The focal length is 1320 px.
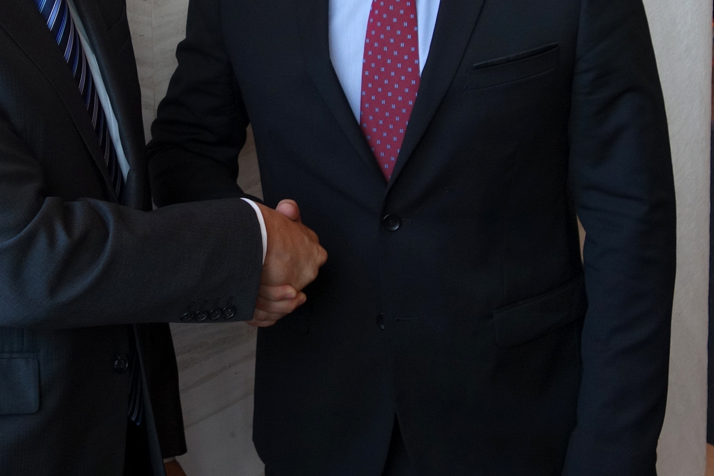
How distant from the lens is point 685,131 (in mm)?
2838

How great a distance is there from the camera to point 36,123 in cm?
156

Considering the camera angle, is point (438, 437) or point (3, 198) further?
point (438, 437)

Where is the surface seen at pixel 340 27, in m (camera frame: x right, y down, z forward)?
(-0.02, -0.31, 1.93)

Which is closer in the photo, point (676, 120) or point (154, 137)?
point (154, 137)

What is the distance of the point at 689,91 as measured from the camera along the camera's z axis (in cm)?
282

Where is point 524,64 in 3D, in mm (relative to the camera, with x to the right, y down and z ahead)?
(230, -239, 1809)

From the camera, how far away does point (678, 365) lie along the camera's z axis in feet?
9.69

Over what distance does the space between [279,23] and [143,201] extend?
0.35 metres

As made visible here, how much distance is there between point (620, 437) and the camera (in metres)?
1.89

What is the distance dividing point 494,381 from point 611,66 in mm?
473

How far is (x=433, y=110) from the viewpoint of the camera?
71.0 inches

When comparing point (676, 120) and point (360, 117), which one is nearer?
point (360, 117)

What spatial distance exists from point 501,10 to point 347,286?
45 cm

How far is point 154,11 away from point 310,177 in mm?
564

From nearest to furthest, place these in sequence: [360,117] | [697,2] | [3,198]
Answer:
1. [3,198]
2. [360,117]
3. [697,2]

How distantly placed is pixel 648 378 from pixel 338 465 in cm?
46

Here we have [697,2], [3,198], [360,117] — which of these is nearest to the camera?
[3,198]

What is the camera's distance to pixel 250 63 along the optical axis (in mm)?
1942

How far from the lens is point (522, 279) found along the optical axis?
191 cm

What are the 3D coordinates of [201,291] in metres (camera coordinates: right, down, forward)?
(-0.19, 0.06, 1.60)

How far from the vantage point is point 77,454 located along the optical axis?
1670 mm

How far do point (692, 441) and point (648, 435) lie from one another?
121 centimetres
